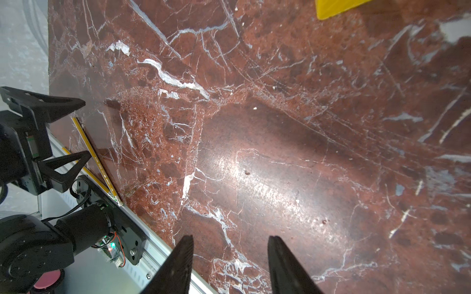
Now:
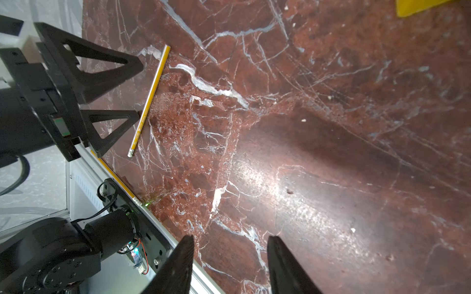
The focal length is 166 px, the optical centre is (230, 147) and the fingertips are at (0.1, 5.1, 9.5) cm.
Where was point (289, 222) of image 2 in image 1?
[248, 200]
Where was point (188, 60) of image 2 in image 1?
[154, 55]
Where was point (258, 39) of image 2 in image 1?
[214, 36]
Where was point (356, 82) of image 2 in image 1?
[292, 74]
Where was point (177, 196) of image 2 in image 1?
[151, 187]
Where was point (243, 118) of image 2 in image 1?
[205, 109]
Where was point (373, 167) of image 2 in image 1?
[309, 146]
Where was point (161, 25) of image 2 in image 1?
[128, 21]
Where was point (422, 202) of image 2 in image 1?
[345, 172]
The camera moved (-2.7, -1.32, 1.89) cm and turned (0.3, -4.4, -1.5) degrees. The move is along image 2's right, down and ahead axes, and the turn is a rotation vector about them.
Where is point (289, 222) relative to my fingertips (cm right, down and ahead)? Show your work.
Same point in image 1: (248, 200)
Lens distortion: small
With the camera's turn undone = (248, 200) rotated by (-0.3, 4.4, 1.5) degrees = (260, 202)
Shift in x = 260 - 289 = -29 px
Pixels from centre = 260 - 230 = 30 px
Depth = (focal length * move right - pixels from centre * move ahead) / shift = (166 * (-2.7) - 30 * 1.89) / (-29) = (-448.2 - 56.7) / (-29) = -504.9 / (-29) = 17.4 cm
Right of the camera ~ 6.3 cm
Down from the camera ~ 7.4 cm
Offset = (right, down, depth) - fingertips = (6.3, 7.4, 17.4) - (0.1, 5.1, 9.5) = (6.2, 2.3, 7.9) cm
Is that point where the fingertips would close? no
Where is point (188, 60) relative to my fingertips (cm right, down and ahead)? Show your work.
Same point in image 1: (154, 55)
Lens distortion: small
With the camera's turn undone = (154, 55) rotated by (-0.3, 4.4, 1.5) degrees = (171, 57)
Shift in x = 171 - 188 = -17 px
Pixels from centre = 171 - 230 = -59 px
Depth = (focal length * move right - pixels from centre * move ahead) / shift = (166 * (-2.7) - (-59) * 1.89) / (-17) = (-448.2 - (-111.51)) / (-17) = -336.69 / (-17) = 19.8 cm
Right of the camera ~ -5.0 cm
Down from the camera ~ -9.8 cm
Offset = (right, down, depth) - fingertips = (-5.0, -9.8, 19.8) - (0.1, 5.1, 9.5) = (-5.1, -14.9, 10.3) cm
Is that point where the fingertips would close? no
